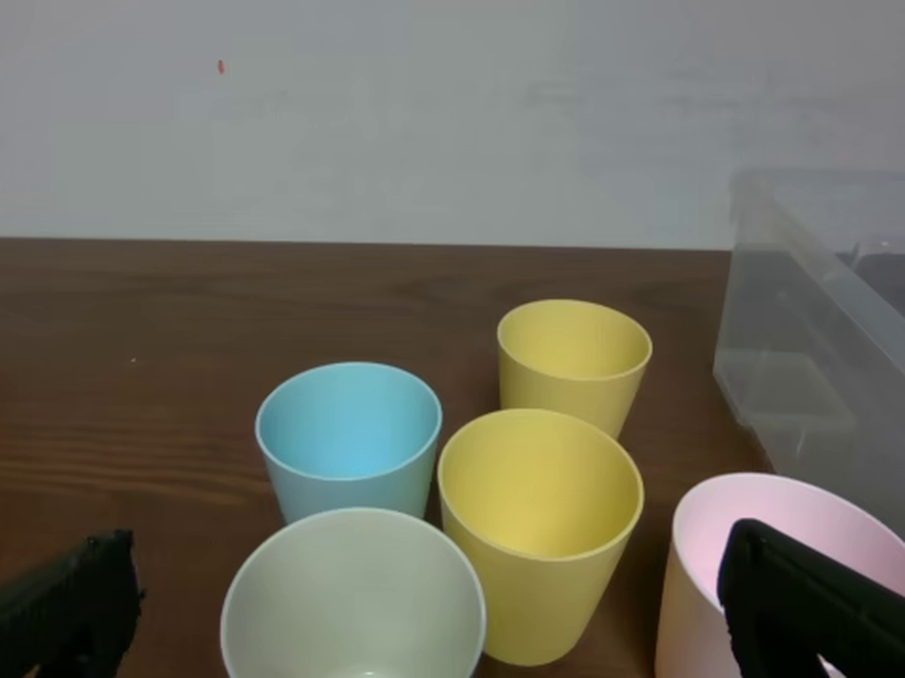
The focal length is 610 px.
How far left/right must the TCP travel to sit in line with the container at (868,349)? [inches]
Answer:
Right by 6.6 inches.
how much do we shift the wrist sideways to center the fingers on the pink cup at (775,500)
[inches]
Answer:
Right by 5.3 inches.
how much further does the gripper need to advance to be level with the pink cup at (775,500)
[inches]
Answer:
Approx. 4.2 inches.
how much further does the gripper need to advance to be level with the container at (868,349)
[inches]
Answer:
Approx. 5.2 inches.
